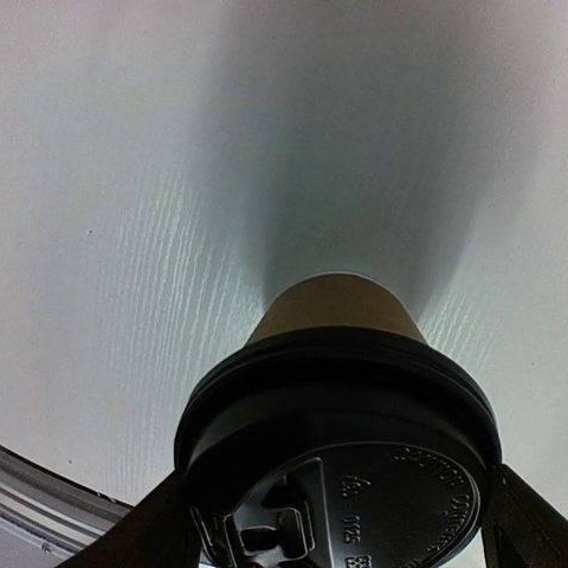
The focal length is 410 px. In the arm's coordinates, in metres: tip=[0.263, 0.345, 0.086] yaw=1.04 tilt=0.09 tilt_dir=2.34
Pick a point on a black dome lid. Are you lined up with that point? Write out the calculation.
Black dome lid: at (341, 439)
Where the gripper would land: (341, 492)
Gap right in the image: about 0.000 m
Gap up in the image: about 0.028 m
Image right, in the arm's axes = (cos(yaw), sin(yaw)) = (cos(1.04), sin(1.04)) = (0.506, 0.862)
Image up, in the arm's axes = (-sin(yaw), cos(yaw)) = (-0.862, 0.506)
Move = gap right * image right + gap up * image up = 0.000 * (0.506, 0.862) + 0.028 * (-0.862, 0.506) = (-0.024, 0.014) m
New position = tip + move = (0.263, 0.345) + (-0.024, 0.014) = (0.239, 0.359) m
Distance to move = sqrt((-0.024)^2 + 0.014^2) = 0.028 m
Lined up (within 0.02 m)? 0.028 >= 0.02, so no
